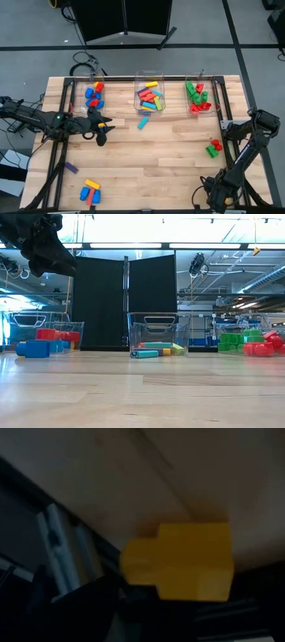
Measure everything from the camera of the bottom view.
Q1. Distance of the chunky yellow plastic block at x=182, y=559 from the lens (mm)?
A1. 101

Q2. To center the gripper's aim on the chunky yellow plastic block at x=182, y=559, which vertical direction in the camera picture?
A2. up

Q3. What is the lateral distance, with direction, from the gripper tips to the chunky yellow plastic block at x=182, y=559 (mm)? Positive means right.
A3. -4

